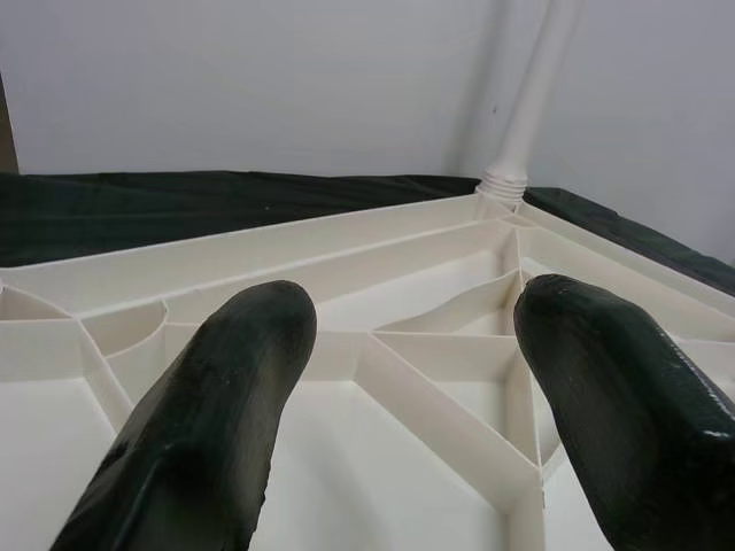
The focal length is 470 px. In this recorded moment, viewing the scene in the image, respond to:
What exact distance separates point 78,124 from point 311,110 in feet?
0.636

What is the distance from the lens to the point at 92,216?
1.152 feet

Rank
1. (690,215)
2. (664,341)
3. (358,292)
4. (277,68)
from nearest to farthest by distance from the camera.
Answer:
(664,341) < (358,292) < (277,68) < (690,215)

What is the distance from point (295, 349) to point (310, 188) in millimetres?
392

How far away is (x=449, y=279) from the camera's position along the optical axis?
344 millimetres

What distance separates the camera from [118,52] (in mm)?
349

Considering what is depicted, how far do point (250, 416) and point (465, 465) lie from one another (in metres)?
0.147

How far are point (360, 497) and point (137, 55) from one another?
14.10 inches

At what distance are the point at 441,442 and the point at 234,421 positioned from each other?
0.500 ft

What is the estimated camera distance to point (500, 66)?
530mm

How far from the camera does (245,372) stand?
66mm

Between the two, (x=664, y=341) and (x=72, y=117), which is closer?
(x=664, y=341)

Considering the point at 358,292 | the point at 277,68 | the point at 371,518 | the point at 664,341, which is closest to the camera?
the point at 664,341

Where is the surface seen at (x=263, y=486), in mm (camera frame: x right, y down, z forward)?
(-17, 34, 76)

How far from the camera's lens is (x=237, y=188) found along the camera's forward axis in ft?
1.398

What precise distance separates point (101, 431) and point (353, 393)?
0.101 metres

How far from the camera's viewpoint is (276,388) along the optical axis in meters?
0.077

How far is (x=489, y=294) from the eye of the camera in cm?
30.0

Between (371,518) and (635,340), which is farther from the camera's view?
(371,518)

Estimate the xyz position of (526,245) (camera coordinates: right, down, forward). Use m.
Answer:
(0.139, -0.027, 0.417)

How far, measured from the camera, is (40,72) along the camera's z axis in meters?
0.333

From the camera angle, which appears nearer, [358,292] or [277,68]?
[358,292]

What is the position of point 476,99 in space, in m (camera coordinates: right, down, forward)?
(0.121, -0.203, 0.535)
